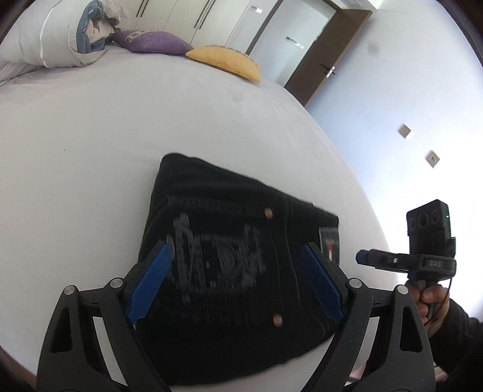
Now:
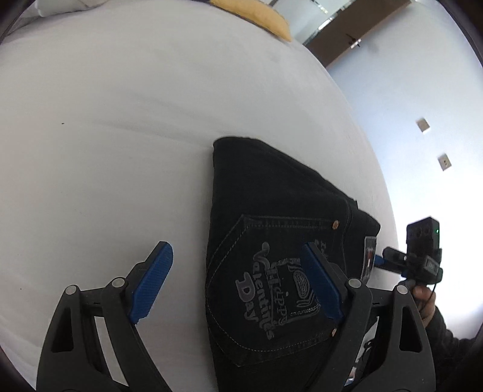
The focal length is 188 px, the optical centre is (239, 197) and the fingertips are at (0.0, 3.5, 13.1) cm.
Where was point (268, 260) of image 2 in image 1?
[192, 233]
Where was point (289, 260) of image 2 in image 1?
[213, 236]
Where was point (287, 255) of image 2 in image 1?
[210, 231]
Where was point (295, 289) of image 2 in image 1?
[218, 263]
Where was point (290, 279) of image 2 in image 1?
[214, 254]
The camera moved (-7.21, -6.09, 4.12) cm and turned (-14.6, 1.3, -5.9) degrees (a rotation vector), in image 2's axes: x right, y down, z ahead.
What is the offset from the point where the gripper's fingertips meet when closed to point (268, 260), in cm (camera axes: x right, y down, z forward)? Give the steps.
In image 1: (192, 233)
Lens distortion: small
With the camera's turn undone = (192, 233) rotated by (14.6, -1.3, 5.9) degrees = (187, 180)
Disparity in x = 187 − 268 = -81 px
Pixels from centre = 187 − 239 = -52 px
Depth = (focal length × move right − pixels from centre × move ahead) / disparity = (188 × (-7.21) − (-52) × 4.12) / (-81) = (-1355.48 − (-214.24)) / (-81) = -1141.24 / (-81) = 14.1 cm
Right of the camera ≈ 2.3 cm
Down from the camera ≈ 5.0 cm
From the fingertips = (right, down, depth) − fingertips = (2.3, 5.0, 14.1) − (0.0, 3.5, 13.1) = (2.3, 1.5, 1.0) cm
Would the fingertips close on that exact spot? maybe
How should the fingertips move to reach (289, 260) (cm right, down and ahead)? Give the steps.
In image 1: (213, 236)
Lens distortion: small
With the camera's turn undone = (213, 236) rotated by (14.6, -1.3, 5.9) degrees = (208, 185)
Disparity in x = 208 − 289 = -81 px
Pixels from centre = 208 − 239 = -31 px
Depth = (focal length × move right − pixels from centre × move ahead) / disparity = (188 × (-7.21) − (-31) × 4.12) / (-81) = (-1355.48 − (-127.72)) / (-81) = -1227.76 / (-81) = 15.2 cm
Right of the camera ≈ 4.4 cm
Down from the camera ≈ 5.5 cm
From the fingertips = (right, down, depth) − fingertips = (4.4, 5.5, 15.2) − (0.0, 3.5, 13.1) = (4.4, 2.0, 2.1) cm
Would the fingertips close on that exact spot? no
